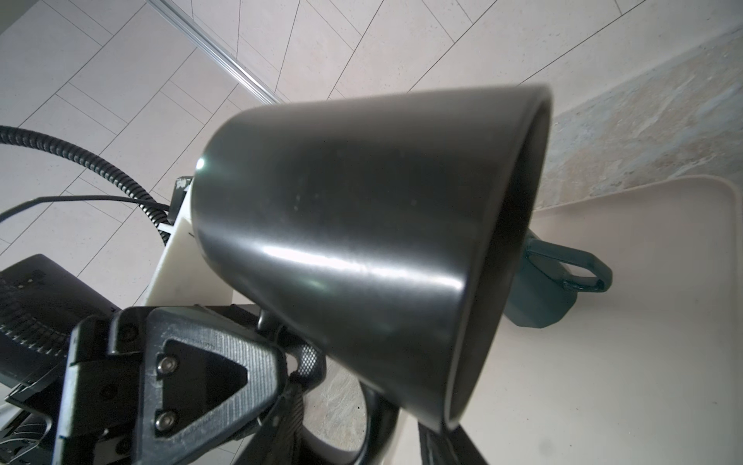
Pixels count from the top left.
What forward advance puts the fingertips level with the teal mug? Answer in centimetres. Tell me briefly. Roughly 15.4 centimetres ahead of the tips.
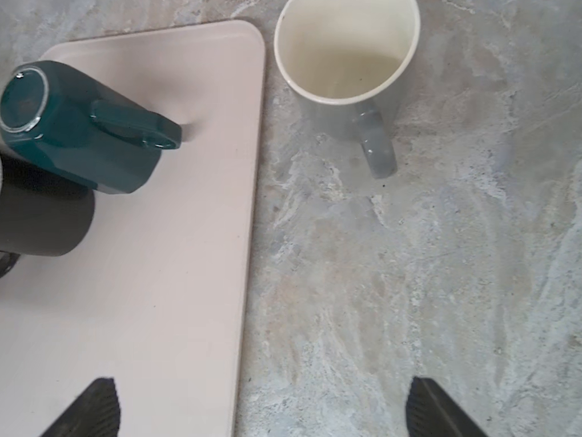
What forward advance puts the fingertips level with the teal mug @ (75,132)? Answer in centimetres. Tell me briefly. Roughly 20.2 centimetres ahead of the tips.
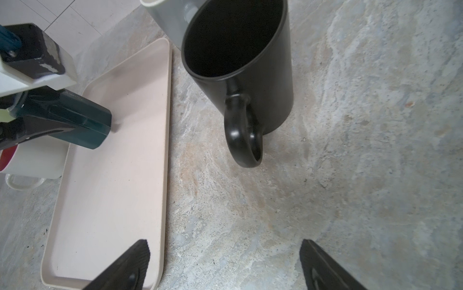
What forward advance puts the fingertips level with the white mug @ (32,161)? Answer in centimetres. Tell me briefly. Roughly 20.7 centimetres ahead of the tips.
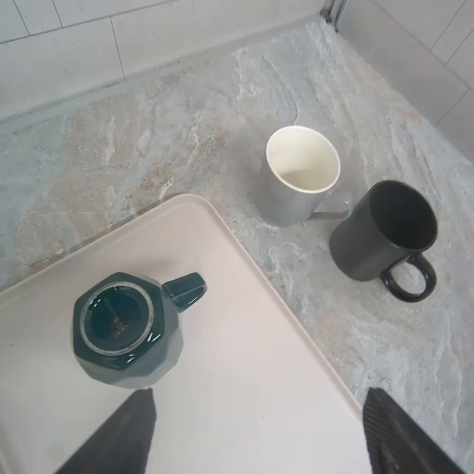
What forward advance puts the fingertips level with the teal mug @ (122,327)? Answer in centimetres. Tell me briefly. Roughly 8.8 centimetres ahead of the tips.
